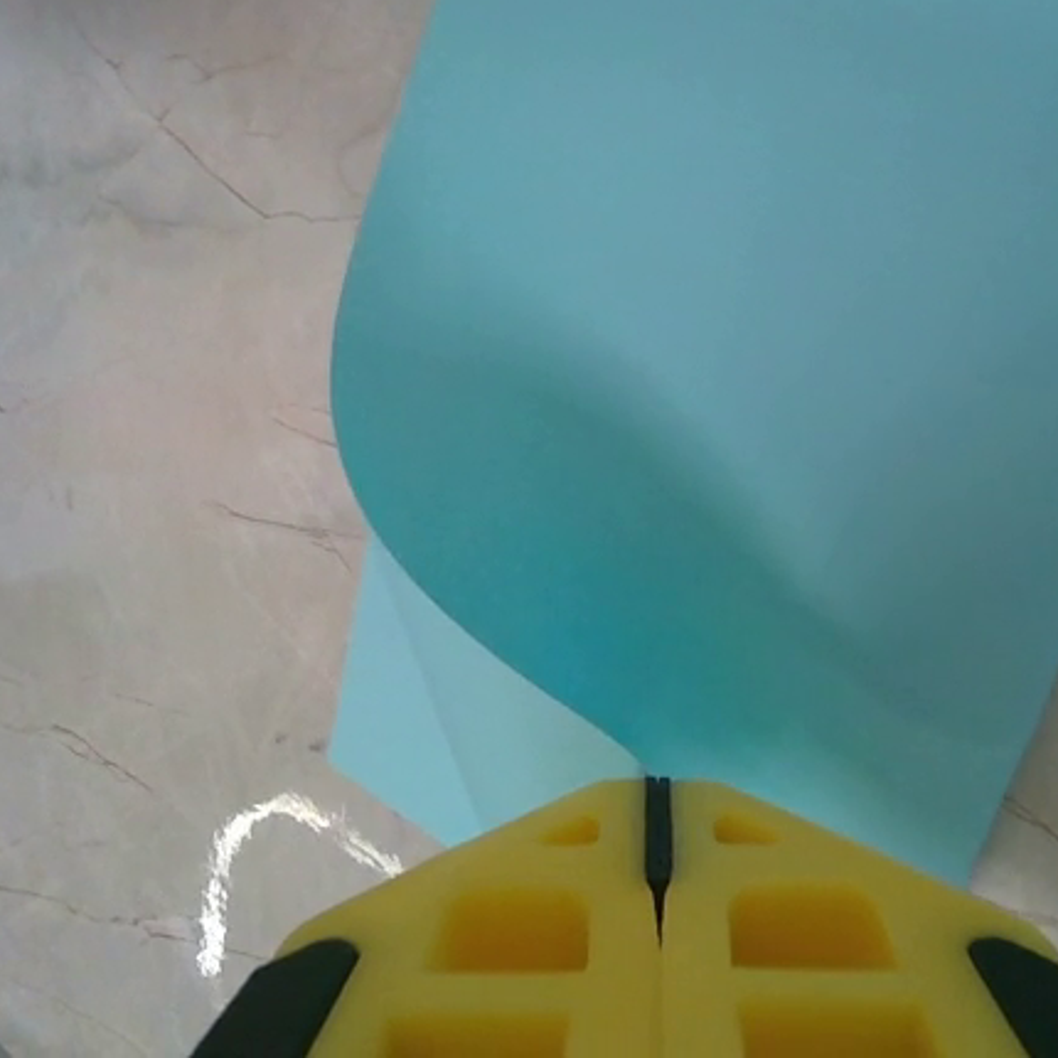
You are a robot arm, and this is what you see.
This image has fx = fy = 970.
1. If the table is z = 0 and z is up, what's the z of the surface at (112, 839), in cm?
about 0 centimeters
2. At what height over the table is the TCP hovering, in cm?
about 3 centimeters
